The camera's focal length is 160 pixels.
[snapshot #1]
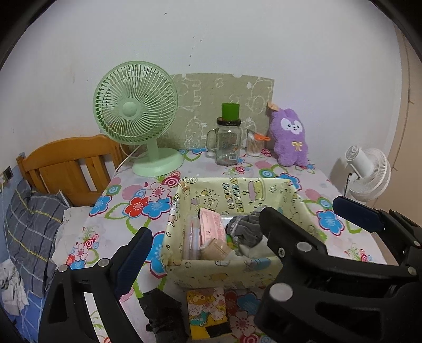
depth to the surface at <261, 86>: 0.484 metres.
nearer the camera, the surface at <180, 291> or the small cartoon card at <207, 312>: The small cartoon card at <207, 312>.
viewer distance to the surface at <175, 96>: 0.323 metres.
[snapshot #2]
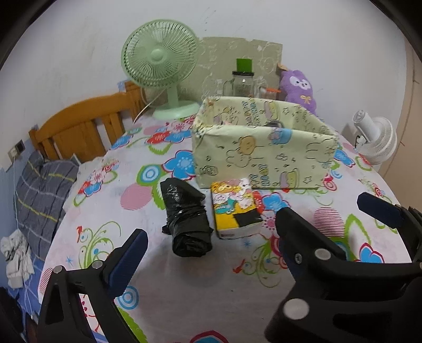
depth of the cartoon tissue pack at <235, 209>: 0.178 metres.
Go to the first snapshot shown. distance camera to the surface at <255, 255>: 0.220 metres.
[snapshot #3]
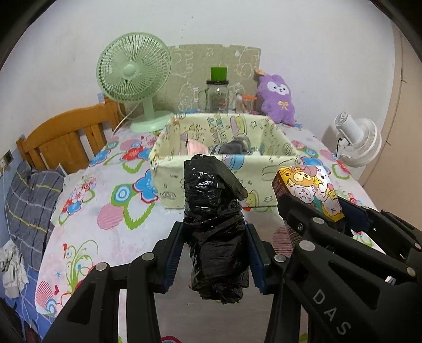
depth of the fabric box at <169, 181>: 0.195 metres.
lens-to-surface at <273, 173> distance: 0.196 metres.
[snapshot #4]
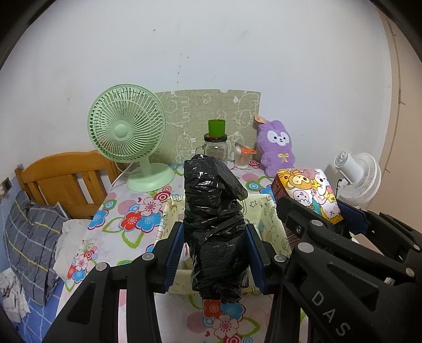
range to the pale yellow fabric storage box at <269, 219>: 0.273 metres.
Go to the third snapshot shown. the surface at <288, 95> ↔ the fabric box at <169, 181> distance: 0.549 metres.
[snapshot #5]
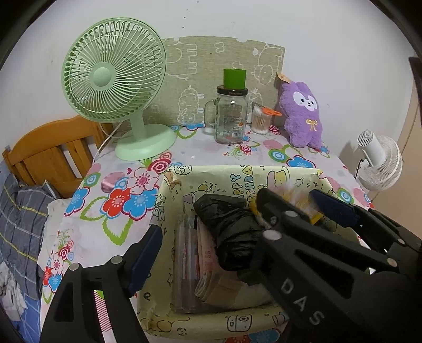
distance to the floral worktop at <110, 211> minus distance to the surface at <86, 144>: -0.220 metres.
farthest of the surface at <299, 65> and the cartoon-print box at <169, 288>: The surface at <299, 65>.
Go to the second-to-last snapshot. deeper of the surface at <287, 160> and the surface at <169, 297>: The surface at <287, 160>.
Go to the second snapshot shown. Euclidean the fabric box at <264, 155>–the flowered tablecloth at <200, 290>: 0.164 metres.
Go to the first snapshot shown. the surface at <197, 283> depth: 0.168 metres.
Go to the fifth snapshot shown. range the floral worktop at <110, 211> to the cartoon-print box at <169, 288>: 0.196 metres.
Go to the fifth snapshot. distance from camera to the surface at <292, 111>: 0.382 metres.
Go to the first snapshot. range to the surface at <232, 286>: 0.189 metres.
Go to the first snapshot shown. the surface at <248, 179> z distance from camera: 0.266 metres.
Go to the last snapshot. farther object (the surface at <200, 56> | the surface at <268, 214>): The surface at <200, 56>.
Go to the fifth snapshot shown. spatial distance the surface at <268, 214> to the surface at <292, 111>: 0.410 metres.
